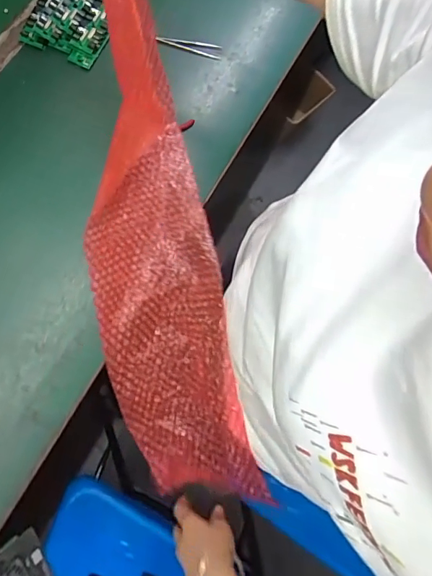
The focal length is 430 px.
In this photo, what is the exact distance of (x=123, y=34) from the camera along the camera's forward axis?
0.457 metres

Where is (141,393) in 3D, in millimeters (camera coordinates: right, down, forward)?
(-116, 132, 669)

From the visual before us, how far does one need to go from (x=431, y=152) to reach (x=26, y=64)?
61.0 centimetres

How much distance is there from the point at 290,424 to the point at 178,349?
1.100 ft

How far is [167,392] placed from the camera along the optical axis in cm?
68.5

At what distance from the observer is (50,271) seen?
73.2cm

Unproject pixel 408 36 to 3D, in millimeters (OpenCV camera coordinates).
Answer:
(128, -170, 283)

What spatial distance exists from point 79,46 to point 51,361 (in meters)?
0.479

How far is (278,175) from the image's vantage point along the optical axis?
1455 millimetres

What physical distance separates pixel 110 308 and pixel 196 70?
411 millimetres

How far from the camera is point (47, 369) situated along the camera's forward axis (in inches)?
23.86

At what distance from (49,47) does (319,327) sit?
58.9cm

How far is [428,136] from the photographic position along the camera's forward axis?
264 mm

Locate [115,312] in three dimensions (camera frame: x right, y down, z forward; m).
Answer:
(-0.143, 0.026, 0.607)

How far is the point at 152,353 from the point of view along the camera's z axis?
653 mm

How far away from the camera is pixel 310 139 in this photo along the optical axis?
4.592 ft

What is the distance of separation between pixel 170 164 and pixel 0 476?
46.3 centimetres

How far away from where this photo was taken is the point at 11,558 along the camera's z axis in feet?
1.962
